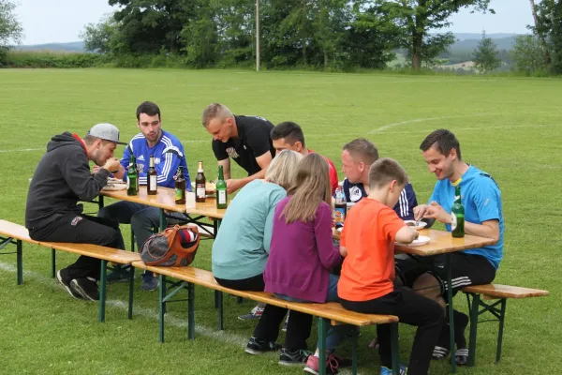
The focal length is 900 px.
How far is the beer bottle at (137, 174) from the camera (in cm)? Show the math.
Endpoints: (132, 156), (137, 193)
Real span ~ 38.9 cm
Span in pixels = sqrt((137 - 132)**2 + (193 - 156)**2) = 37 px
Distance from the camera = focal length * real span / span in pixels = 900 * 38.9 / 37 = 946.2 cm
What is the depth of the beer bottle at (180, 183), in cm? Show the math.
Endpoints: (180, 166), (180, 204)
Real span ~ 34.6 cm
Span in pixels = 204 - 166 = 38 px
Distance from the camera = focal length * real span / span in pixels = 900 * 34.6 / 38 = 819.5 cm
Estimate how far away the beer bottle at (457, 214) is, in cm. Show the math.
Endpoints: (457, 184), (457, 238)
Real span ~ 38.5 cm
Span in pixels = 238 - 184 = 54 px
Distance from the camera = focal length * real span / span in pixels = 900 * 38.5 / 54 = 641.7 cm
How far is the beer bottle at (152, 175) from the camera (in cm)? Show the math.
Endpoints: (152, 155), (152, 194)
Real span ~ 38.3 cm
Span in pixels = 194 - 155 = 39 px
Distance from the camera = focal length * real span / span in pixels = 900 * 38.3 / 39 = 883.8 cm
